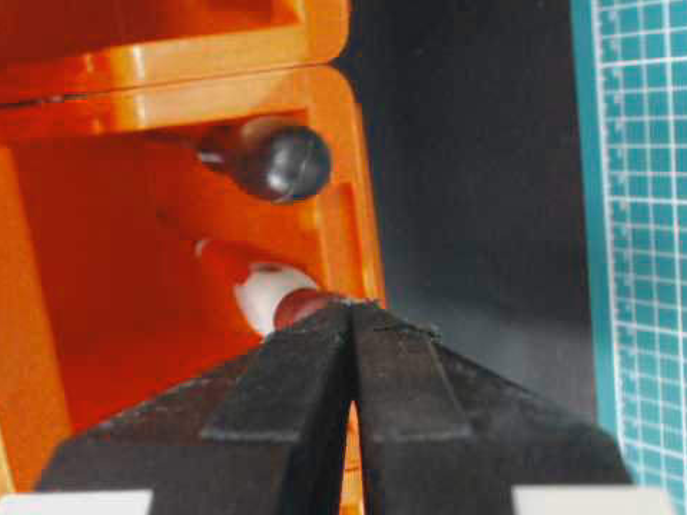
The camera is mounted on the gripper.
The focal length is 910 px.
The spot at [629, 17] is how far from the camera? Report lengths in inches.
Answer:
It's 12.9 in away.
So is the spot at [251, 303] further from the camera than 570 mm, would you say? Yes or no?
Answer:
No.
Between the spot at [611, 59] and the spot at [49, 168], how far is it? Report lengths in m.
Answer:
I get 0.217 m.
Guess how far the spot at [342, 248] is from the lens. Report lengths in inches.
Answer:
About 9.5 in from the camera.
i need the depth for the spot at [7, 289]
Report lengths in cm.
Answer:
Depth: 20.3 cm.
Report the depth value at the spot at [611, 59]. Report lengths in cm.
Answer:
33.7 cm, roughly.
